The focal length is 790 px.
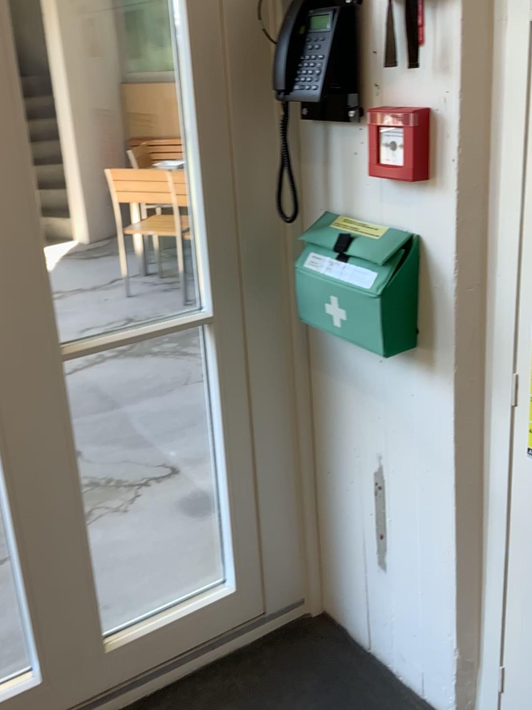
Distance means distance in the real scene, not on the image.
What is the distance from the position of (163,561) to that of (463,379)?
131cm

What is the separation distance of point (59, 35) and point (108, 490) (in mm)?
1739

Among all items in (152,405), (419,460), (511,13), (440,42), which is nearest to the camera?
(511,13)

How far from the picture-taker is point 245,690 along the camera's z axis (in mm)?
2058

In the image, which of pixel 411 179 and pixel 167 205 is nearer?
pixel 411 179

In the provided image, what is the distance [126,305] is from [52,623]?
4.99 feet

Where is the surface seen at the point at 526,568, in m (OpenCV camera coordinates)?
(0.52, 0.43, 1.62)

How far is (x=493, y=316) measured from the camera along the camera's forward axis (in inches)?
60.5

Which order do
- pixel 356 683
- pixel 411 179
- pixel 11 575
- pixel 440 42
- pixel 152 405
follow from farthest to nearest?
pixel 152 405, pixel 11 575, pixel 356 683, pixel 411 179, pixel 440 42

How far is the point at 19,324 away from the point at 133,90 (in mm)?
1290

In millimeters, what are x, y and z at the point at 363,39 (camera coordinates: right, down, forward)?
(190, -614, 1506)

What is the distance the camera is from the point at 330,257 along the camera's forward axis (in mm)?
1707

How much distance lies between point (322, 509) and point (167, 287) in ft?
3.31

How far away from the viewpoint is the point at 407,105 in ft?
4.89

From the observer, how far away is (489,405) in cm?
160

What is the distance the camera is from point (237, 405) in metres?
2.00

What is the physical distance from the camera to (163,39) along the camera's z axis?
7.69ft

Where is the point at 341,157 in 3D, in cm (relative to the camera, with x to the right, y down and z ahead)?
(17, -44, 173)

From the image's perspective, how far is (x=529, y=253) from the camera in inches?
55.1

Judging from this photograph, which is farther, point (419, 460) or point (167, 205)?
point (167, 205)

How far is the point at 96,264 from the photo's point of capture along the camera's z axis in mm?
3331

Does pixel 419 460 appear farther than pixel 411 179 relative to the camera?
Yes

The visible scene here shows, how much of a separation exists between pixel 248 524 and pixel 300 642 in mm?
370
